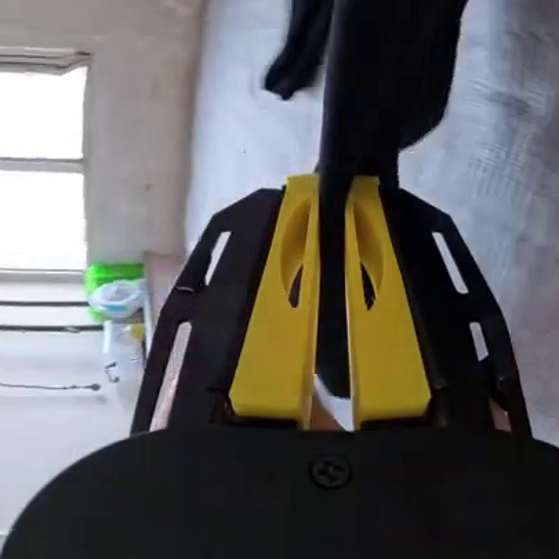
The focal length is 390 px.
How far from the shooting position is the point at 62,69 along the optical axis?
1.629 metres

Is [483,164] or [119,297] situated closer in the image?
[483,164]

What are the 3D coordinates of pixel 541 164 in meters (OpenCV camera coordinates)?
(0.172, -0.067, 0.209)

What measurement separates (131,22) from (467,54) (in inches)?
74.39

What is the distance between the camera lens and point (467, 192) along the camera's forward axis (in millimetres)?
278

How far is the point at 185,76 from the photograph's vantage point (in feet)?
5.805

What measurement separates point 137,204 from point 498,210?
2.145m

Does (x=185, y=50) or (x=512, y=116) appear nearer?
(x=512, y=116)

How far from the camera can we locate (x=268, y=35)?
731 millimetres

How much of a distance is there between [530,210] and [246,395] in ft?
0.784

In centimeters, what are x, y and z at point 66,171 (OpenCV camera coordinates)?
(-126.4, -54.9, 205.7)

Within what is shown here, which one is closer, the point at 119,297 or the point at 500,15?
the point at 500,15

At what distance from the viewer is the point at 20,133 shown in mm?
1852

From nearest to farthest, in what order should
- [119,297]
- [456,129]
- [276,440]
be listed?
1. [276,440]
2. [456,129]
3. [119,297]

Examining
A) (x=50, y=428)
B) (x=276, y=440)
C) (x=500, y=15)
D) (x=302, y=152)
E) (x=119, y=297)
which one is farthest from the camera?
(x=119, y=297)

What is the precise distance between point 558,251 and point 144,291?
203.1 cm

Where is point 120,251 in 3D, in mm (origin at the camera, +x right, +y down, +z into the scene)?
(-957, -128, 2276)

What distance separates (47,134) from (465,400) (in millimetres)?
2423

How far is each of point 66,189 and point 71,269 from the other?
0.550 meters

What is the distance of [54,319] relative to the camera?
2025 millimetres

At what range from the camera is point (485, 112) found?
245 millimetres

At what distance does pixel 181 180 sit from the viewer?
6.893 ft

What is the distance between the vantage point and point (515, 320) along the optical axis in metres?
0.248
